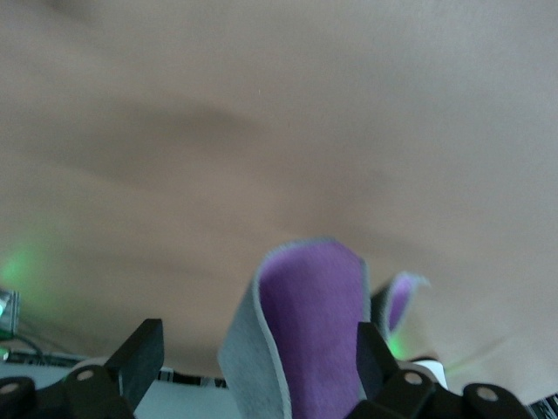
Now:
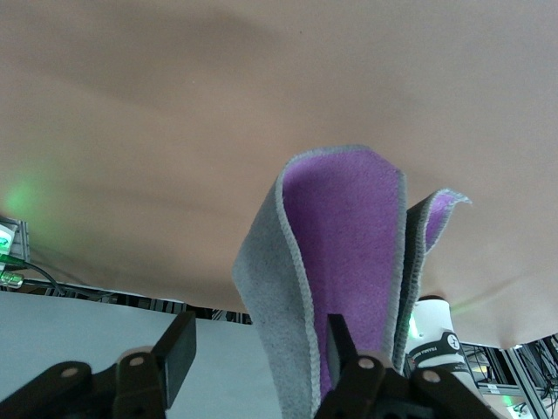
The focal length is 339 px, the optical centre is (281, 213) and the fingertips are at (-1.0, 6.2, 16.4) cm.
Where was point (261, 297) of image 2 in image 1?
[244, 386]
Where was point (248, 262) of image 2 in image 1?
[231, 351]
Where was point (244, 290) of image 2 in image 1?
[229, 378]
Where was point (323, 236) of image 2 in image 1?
[299, 322]
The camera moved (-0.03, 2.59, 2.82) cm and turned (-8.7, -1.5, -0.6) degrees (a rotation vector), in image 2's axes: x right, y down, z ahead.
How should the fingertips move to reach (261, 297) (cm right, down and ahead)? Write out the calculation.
Same point in image 1: (244, 386)
Lens distortion: small
Corrected for the turn = (244, 386) rotated by (8.7, 1.5, 0.6) degrees = (254, 325)
Shift in y = 325 - 297 = 28 px
Pixels from centre = 325 - 213 = 112 px
Depth = (focal length * move down - pixels from centre * move ahead) / shift = (339 * 2.59 - 112 * 2.82) / 28 = (878.01 - 315.84) / 28 = 562.17 / 28 = 20.1 cm
Right of the camera = (x - centre x) * depth / focal length = (261 - 281) * 20.1 / 339 = -1.2 cm
Down from the camera = (y - centre y) * depth / focal length = (297 - 213) * 20.1 / 339 = 5.0 cm
Offset = (right, down, depth) - fingertips = (-1.2, 5.0, 20.1) - (-1.0, 6.2, 16.4) = (-0.2, -1.2, 3.7) cm
Would closing now pinch that exact spot? no
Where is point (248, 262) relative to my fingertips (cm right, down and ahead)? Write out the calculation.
Same point in image 1: (231, 351)
Lens distortion: small
Corrected for the turn = (231, 351) rotated by (8.7, 1.5, 0.6) degrees = (241, 293)
Shift in y = 293 - 262 = 31 px
Pixels from centre = 293 - 213 = 80 px
Depth = (focal length * move down - pixels from centre * move ahead) / shift = (339 * 2.59 - 80 * 2.82) / 31 = (878.01 - 225.6) / 31 = 652.41 / 31 = 21.0 cm
Right of the camera = (x - centre x) * depth / focal length = (248 - 281) * 21.0 / 339 = -2.0 cm
Down from the camera = (y - centre y) * depth / focal length = (262 - 213) * 21.0 / 339 = 3.0 cm
Offset = (right, down, depth) - fingertips = (-2.0, 3.0, 21.0) - (-1.0, 6.2, 16.4) = (-1.0, -3.2, 4.6) cm
Would closing now pinch that exact spot? no
